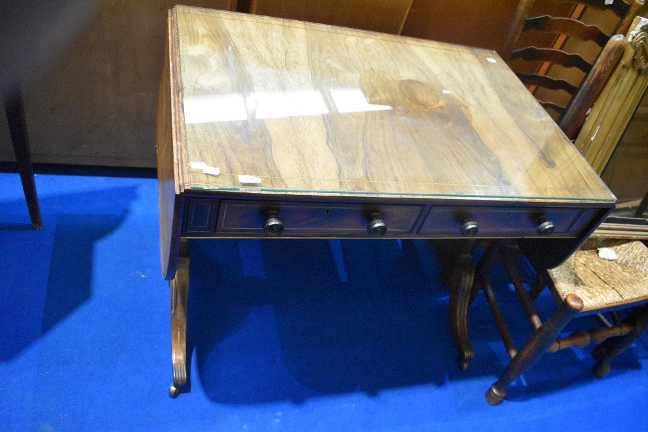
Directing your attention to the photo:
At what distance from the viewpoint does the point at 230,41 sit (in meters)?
1.64

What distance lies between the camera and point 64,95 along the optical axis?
6.66ft

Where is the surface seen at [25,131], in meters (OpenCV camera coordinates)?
(-1.02, -0.29, 1.77)

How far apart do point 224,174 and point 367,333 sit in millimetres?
1112

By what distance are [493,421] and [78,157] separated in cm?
198

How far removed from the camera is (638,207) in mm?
2229

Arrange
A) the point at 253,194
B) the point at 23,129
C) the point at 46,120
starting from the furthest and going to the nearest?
the point at 46,120, the point at 23,129, the point at 253,194

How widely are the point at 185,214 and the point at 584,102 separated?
1666 mm

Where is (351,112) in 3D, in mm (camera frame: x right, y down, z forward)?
(82, -310, 1548)

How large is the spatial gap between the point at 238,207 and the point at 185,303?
2.28ft

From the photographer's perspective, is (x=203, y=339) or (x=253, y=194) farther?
(x=203, y=339)

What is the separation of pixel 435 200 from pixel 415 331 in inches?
36.8

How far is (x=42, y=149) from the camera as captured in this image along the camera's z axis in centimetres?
216

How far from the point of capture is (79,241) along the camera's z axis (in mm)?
1989

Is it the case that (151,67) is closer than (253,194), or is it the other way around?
(253,194)

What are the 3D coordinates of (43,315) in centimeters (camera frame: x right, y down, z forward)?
(-94, 33, 173)

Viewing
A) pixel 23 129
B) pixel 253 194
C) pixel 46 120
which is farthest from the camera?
pixel 46 120

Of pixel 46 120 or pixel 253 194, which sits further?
pixel 46 120

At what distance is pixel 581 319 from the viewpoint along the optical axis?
8.07 feet

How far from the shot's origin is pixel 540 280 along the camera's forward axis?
2193 mm

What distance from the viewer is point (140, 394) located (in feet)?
5.39

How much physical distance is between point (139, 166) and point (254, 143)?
122 centimetres

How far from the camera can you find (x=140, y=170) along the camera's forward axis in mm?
2373
